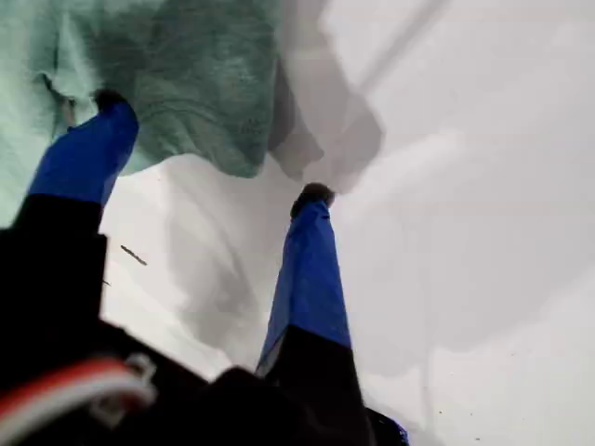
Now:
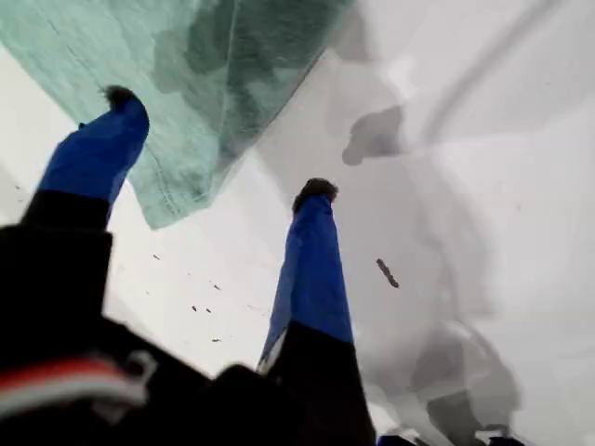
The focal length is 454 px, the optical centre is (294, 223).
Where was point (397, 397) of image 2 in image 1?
[224, 333]
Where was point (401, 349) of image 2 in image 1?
[191, 286]
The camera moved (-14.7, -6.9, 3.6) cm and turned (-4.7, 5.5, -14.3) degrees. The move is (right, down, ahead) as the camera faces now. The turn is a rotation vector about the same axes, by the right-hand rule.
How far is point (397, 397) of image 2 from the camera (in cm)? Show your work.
Match in image 1: (224, 333)
Lens distortion: small
Corrected for the turn = (224, 333) rotated by (4.7, -5.5, 14.3) degrees = (160, 270)
Disparity in x = 160 - 397 = -237 px
Pixels from centre = 160 - 294 = -134 px
Depth = (focal length * move right - pixels from centre * move ahead) / disparity = (454 * (-14.7) - (-134) * 3.6) / (-237) = (-6673.8 - (-482.4)) / (-237) = -6191.4 / (-237) = 26.1 cm
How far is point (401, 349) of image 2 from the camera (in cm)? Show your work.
Match in image 1: (191, 286)
Lens distortion: small
Corrected for the turn = (191, 286) rotated by (4.7, -5.5, 14.3) degrees = (137, 217)
Disparity in x = 137 - 401 = -264 px
Pixels from centre = 137 - 294 = -157 px
Depth = (focal length * move right - pixels from centre * move ahead) / disparity = (454 * (-14.7) - (-157) * 3.6) / (-264) = (-6673.8 - (-565.2)) / (-264) = -6108.6 / (-264) = 23.1 cm
